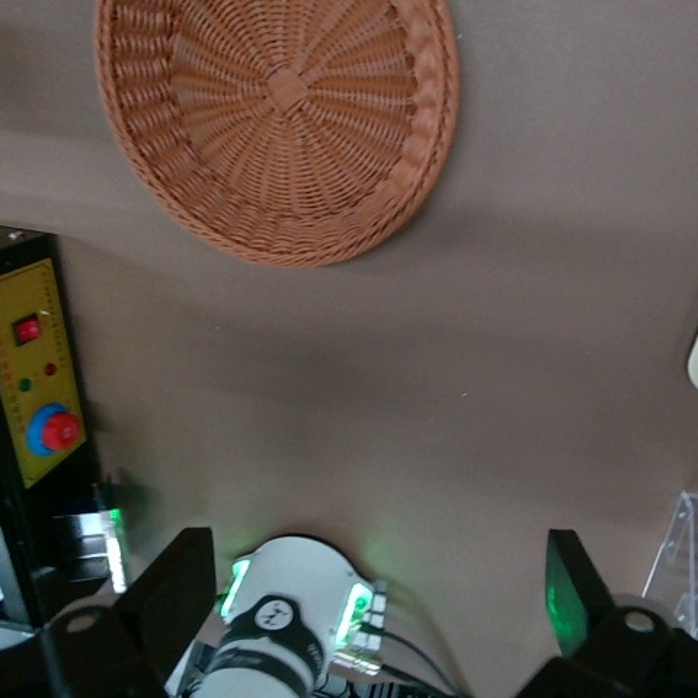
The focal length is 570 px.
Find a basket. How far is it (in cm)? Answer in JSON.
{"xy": [277, 117], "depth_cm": 49.4}
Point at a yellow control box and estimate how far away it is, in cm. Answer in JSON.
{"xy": [38, 393], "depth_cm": 59.1}
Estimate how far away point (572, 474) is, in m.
0.627
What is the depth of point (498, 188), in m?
0.504
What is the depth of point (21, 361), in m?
0.562
